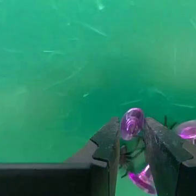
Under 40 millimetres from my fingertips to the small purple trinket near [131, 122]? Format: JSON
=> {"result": true}
